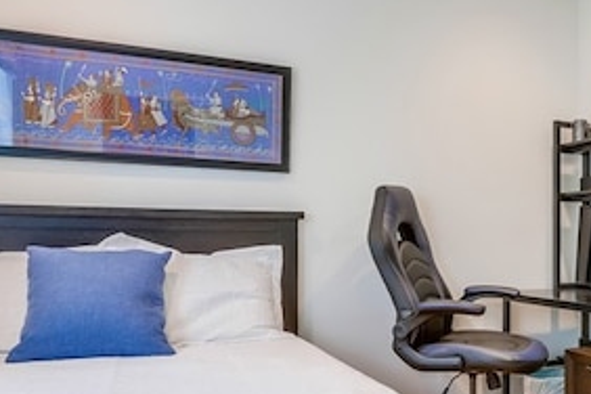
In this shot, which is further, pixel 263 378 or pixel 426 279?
pixel 426 279

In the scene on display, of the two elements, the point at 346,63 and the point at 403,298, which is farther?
the point at 346,63

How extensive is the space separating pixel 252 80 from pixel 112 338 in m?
1.32

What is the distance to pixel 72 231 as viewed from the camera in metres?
2.64

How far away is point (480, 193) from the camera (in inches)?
125

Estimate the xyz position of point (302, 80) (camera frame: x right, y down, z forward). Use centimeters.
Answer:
(6, -53, 298)

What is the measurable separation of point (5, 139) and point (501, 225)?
7.47 feet

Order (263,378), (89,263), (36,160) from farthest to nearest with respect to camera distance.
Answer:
1. (36,160)
2. (89,263)
3. (263,378)

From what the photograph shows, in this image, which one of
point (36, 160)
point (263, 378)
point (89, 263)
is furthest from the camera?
point (36, 160)

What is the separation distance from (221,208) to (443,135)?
1.19 m

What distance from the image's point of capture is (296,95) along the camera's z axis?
2968 mm

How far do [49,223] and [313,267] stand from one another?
3.54 feet

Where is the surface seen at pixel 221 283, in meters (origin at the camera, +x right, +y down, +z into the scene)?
(-0.27, 0.34, 2.47)

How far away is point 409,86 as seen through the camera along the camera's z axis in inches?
123

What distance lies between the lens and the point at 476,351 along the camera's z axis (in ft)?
7.81

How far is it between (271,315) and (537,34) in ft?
7.08

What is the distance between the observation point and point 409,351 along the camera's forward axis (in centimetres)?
248

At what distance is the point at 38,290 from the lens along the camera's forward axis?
7.23 feet

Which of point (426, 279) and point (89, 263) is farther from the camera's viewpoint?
point (426, 279)

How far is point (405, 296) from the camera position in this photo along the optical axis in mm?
2438

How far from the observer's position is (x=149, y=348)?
2.09 meters

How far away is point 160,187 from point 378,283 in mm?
1089

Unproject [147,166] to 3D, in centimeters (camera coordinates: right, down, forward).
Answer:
(-59, -11, 278)
